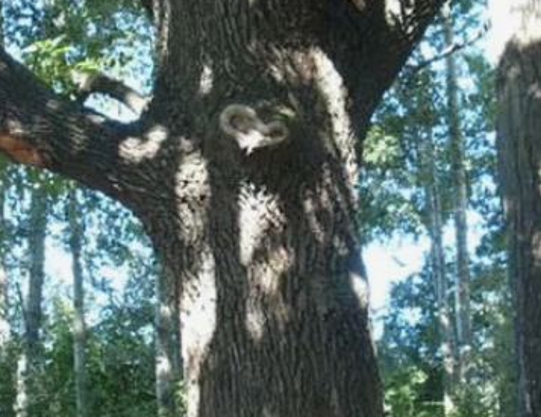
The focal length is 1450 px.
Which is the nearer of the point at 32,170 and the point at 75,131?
the point at 75,131

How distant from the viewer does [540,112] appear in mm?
15348

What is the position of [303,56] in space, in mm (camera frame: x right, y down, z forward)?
(184, -837, 8005)

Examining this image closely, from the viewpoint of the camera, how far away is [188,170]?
7.86 meters

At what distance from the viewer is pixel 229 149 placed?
7.61 m

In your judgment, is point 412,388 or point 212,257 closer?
point 212,257

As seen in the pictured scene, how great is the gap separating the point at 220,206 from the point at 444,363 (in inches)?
858

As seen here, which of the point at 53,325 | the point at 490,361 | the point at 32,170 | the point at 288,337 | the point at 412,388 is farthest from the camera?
the point at 490,361

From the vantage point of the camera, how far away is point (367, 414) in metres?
7.44

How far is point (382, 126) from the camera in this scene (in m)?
24.6

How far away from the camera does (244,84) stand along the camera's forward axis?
25.9 feet

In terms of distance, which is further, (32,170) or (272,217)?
(32,170)

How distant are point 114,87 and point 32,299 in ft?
52.1

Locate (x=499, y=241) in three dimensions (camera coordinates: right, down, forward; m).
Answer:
(4.45, 0.65, 28.29)

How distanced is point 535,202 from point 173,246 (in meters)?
8.01

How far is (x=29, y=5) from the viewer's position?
1861 centimetres

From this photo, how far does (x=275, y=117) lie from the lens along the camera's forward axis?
7.57 metres

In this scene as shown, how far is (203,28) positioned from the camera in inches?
319

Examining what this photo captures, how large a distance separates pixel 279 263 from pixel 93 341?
18.6 m

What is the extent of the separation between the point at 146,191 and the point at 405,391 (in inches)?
410

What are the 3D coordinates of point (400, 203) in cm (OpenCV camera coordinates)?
(294, -10, 3277)

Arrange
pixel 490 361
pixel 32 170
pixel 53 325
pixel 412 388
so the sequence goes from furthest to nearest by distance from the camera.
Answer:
1. pixel 490 361
2. pixel 53 325
3. pixel 412 388
4. pixel 32 170

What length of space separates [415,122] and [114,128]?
16494mm
